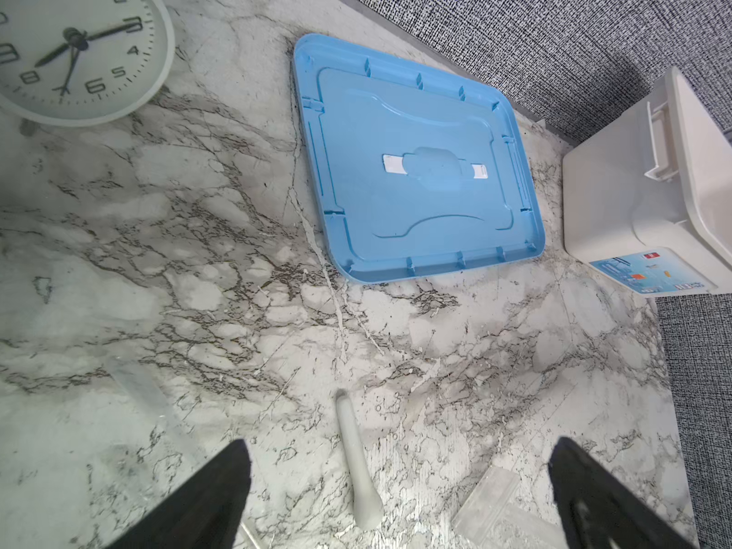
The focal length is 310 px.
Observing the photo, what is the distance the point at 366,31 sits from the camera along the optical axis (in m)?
0.375

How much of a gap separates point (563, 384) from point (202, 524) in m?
0.464

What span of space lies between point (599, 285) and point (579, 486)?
1.833 ft

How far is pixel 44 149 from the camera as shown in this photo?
22.7 centimetres

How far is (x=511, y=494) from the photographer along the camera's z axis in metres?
0.324

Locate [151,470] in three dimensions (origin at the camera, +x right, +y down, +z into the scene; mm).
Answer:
(-137, 119, 212)

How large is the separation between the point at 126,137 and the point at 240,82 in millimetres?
103

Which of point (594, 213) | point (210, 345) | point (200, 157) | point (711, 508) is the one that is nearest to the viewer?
point (210, 345)

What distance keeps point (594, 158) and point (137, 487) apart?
2.066 ft

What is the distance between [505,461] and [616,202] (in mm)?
359

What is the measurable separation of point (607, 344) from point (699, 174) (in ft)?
1.006

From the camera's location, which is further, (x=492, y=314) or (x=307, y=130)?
(x=492, y=314)

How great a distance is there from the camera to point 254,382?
0.247m

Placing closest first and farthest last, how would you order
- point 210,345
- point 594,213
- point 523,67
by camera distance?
point 210,345, point 594,213, point 523,67

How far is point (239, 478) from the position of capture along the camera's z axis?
0.093 meters

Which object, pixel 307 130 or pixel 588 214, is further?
pixel 588 214

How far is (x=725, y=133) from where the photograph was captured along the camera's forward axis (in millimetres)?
549

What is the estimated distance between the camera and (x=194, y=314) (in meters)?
0.241

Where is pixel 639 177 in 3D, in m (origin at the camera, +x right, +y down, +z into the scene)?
(0.362, -0.120, 0.370)

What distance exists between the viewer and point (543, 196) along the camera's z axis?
18.66 inches

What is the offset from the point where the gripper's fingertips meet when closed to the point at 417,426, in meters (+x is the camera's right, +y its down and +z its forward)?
(0.043, 0.088, 0.204)

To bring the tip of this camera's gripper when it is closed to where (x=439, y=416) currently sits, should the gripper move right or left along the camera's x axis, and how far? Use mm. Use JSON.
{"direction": "right", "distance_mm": 69}

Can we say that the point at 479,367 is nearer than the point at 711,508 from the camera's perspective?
Yes

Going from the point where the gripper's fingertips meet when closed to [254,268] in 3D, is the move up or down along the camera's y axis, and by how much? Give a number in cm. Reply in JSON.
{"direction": "up", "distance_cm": 5.7}

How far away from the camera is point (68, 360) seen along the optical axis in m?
0.208

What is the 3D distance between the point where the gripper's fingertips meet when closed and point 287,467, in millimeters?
187

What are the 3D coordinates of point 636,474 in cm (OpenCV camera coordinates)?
(43.1, 29.8, 43.5)
